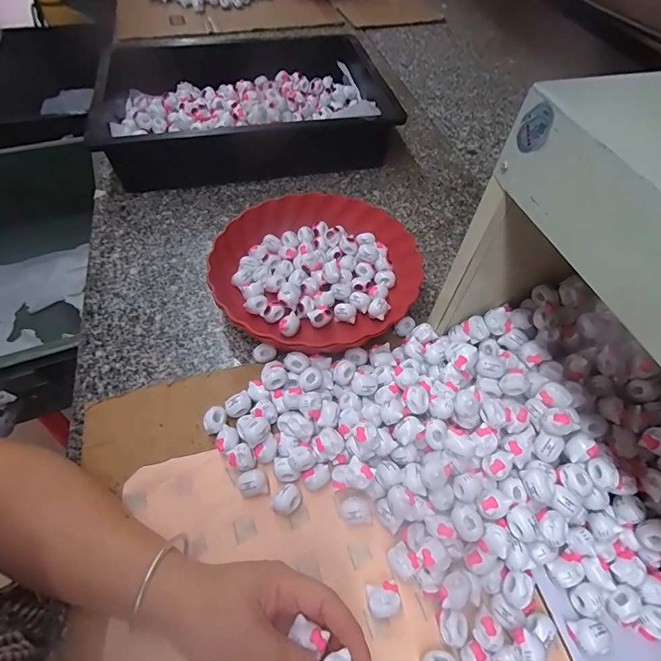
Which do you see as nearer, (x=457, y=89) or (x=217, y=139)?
(x=217, y=139)

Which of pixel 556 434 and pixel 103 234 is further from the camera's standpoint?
pixel 103 234

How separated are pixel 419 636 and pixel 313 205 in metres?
0.471

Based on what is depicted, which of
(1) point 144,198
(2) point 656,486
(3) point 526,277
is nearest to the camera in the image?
(2) point 656,486

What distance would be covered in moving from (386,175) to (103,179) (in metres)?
0.437

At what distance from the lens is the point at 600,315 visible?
0.379m

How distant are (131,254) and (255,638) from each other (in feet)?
1.484

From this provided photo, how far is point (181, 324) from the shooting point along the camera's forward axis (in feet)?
1.517

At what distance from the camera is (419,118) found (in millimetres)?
735

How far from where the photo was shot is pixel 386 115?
562 mm

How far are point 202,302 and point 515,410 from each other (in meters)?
0.358

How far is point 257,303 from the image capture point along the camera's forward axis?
1.479ft

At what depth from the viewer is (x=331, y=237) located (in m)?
0.505

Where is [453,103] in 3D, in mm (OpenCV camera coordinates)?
(242, -449, 773)

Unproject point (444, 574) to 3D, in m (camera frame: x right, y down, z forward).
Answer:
(0.088, 0.188, 0.309)

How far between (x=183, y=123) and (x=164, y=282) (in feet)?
0.785

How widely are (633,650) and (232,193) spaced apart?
65.2cm

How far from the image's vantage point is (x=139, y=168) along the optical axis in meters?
0.554

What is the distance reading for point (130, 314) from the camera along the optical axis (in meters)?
0.465

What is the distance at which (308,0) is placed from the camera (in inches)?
39.45

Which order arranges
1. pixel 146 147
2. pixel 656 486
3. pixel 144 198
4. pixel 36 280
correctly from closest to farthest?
pixel 656 486 → pixel 146 147 → pixel 144 198 → pixel 36 280

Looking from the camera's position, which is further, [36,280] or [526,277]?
[36,280]

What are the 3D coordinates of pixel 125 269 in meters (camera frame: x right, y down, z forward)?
(-0.261, -0.078, 0.503)
